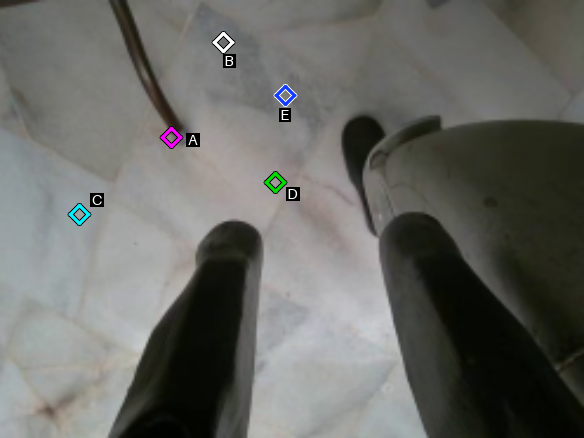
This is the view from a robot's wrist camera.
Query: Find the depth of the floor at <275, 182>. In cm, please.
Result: Estimated at 59.7 centimeters.
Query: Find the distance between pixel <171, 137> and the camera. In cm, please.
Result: Maybe 60.6 centimeters.
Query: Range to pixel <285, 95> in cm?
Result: 58.1 centimeters from the camera.
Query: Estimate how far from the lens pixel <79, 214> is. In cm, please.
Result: It's roughly 64.1 centimeters from the lens.
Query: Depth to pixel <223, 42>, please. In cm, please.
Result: Roughly 57.6 centimeters from the viewpoint.
